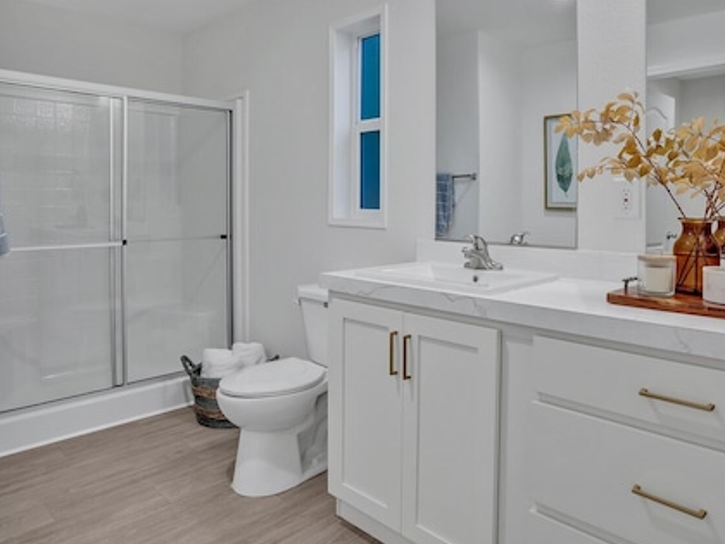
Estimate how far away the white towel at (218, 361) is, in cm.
298.3
